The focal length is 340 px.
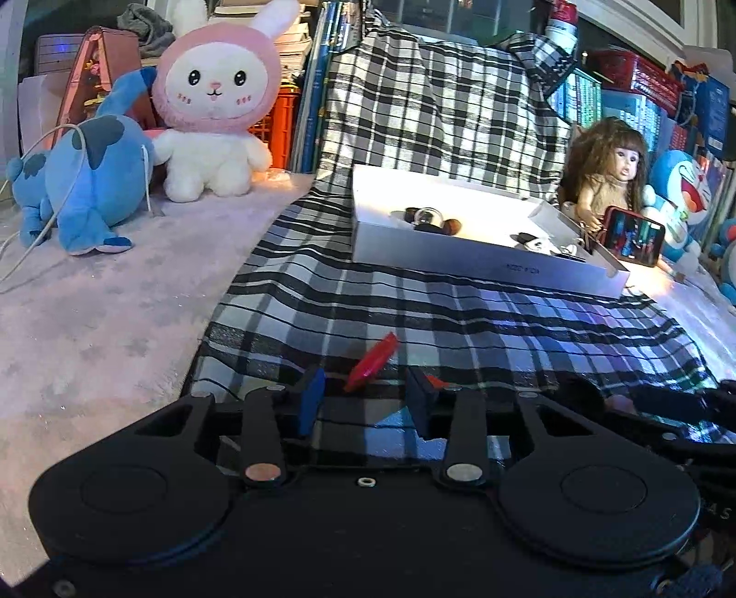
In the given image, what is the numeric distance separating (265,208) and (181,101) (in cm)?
17.0

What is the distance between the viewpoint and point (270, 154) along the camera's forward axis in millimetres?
438

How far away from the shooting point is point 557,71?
397 millimetres

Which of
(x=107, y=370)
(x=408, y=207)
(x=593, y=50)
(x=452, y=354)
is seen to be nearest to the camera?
(x=107, y=370)

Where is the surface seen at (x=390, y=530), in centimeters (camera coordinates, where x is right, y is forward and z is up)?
(0.4, 4.6, -3.9)

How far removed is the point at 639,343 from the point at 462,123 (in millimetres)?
386

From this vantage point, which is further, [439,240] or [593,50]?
[593,50]

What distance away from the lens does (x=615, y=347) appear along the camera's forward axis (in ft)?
0.730

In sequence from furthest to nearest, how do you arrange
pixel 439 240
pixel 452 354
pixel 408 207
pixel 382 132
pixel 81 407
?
1. pixel 382 132
2. pixel 408 207
3. pixel 439 240
4. pixel 452 354
5. pixel 81 407

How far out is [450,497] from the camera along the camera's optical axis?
0.053 m

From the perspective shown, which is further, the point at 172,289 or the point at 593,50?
the point at 593,50

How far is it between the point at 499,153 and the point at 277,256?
38.5 centimetres

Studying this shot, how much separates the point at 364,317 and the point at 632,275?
0.413 m

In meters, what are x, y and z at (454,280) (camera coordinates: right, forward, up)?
(0.072, 0.274, 0.007)

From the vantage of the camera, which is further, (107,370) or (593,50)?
(593,50)

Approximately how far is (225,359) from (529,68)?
57.6cm

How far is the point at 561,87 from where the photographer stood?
1.654 feet

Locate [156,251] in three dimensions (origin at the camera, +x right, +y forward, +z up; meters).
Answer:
(-0.179, 0.254, 0.032)

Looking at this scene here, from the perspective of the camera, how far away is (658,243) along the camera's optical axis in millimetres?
426

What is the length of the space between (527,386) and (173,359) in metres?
0.202

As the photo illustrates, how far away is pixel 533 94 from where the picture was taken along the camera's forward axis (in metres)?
0.445

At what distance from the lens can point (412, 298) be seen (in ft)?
0.796

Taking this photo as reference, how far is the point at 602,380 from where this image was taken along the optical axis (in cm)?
18.8
